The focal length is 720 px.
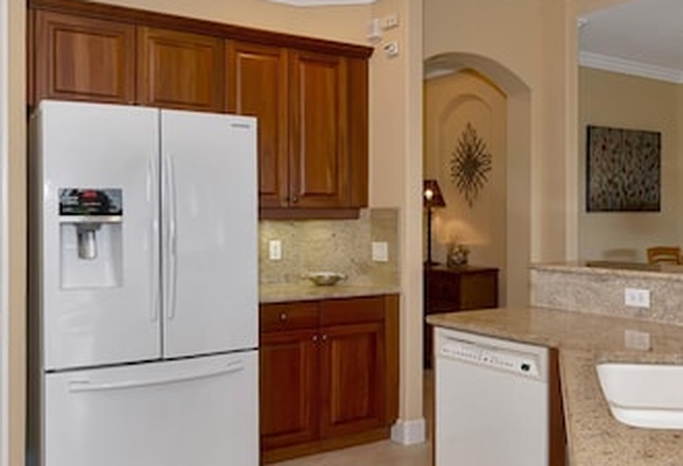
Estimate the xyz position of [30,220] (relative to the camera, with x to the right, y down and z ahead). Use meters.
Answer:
(-1.35, -0.06, 3.29)

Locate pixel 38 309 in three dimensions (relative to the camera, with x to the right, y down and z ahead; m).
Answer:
(-1.26, 0.31, 3.18)

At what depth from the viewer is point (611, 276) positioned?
277 centimetres

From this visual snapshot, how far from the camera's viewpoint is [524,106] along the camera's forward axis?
4805 mm

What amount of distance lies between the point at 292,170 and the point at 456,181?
301 centimetres

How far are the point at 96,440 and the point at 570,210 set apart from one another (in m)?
3.05

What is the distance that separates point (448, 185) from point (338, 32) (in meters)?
2.77

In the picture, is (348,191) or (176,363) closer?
(176,363)

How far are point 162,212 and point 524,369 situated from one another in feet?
5.76

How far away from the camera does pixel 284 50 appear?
413 cm

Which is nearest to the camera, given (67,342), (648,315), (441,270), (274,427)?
(648,315)

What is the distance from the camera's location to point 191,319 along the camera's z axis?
11.1 feet

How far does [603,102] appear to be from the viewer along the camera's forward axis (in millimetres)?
6186

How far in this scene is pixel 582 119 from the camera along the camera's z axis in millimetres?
6059

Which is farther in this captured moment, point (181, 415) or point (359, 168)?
point (359, 168)

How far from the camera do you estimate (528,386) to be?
2.42m

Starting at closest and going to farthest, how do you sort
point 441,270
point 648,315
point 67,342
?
point 648,315 < point 67,342 < point 441,270

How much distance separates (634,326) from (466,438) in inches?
29.5

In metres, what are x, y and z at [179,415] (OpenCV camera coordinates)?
(-0.72, 0.81, 3.37)

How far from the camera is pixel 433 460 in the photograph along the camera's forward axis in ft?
9.53

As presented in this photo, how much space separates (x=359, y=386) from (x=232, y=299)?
1043 millimetres

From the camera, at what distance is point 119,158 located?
320 centimetres

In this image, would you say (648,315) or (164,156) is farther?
(164,156)
